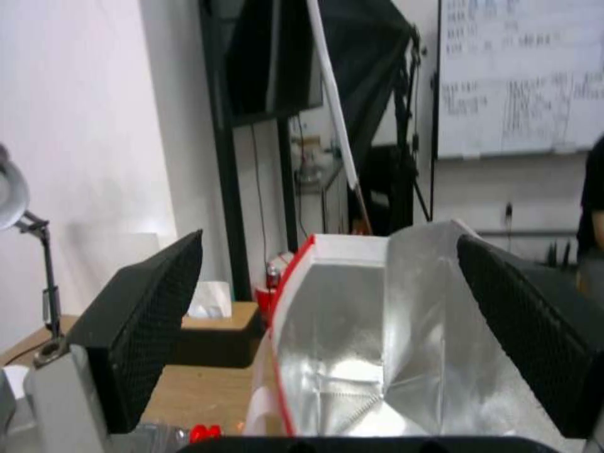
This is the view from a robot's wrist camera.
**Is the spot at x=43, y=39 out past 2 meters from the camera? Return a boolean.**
False

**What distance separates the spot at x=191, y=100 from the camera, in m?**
About 0.798 meters.

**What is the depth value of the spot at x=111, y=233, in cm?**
About 83.1 centimeters.

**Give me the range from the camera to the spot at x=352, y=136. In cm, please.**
About 109.2 centimeters.

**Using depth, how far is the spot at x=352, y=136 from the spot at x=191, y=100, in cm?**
About 55.5 centimeters.

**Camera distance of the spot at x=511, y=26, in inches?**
About 69.3 inches.

